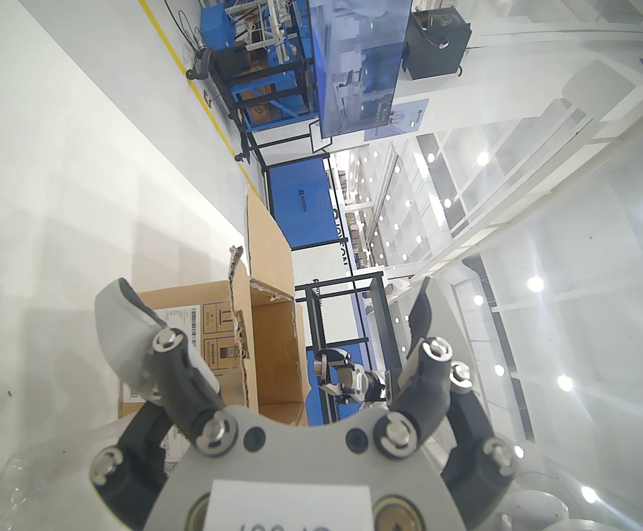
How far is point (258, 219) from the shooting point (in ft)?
1.063

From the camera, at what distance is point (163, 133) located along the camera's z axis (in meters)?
1.469

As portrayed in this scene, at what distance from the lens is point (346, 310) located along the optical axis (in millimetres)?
3325

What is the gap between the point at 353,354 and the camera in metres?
3.152

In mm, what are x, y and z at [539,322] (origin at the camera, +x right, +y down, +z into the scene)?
(4565, 1032, 4458)

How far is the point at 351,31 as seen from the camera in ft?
6.157

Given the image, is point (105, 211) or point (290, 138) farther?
point (290, 138)

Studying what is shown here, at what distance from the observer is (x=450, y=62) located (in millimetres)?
2875

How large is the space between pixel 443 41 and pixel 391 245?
4434 millimetres

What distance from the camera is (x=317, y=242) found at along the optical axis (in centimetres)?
357.7

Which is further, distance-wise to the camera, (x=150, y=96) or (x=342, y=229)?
(x=342, y=229)

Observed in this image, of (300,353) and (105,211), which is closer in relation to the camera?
(105,211)

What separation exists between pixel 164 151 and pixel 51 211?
1.561 metres

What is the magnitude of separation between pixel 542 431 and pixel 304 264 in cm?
574.4

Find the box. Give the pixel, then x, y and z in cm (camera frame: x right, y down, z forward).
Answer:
(272,342), at (-8.3, 17.3, 57.2)

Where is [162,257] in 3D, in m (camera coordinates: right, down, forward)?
(-0.224, -0.020, 0.367)

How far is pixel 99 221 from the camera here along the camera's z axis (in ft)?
0.872

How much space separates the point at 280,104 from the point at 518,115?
149.37 inches
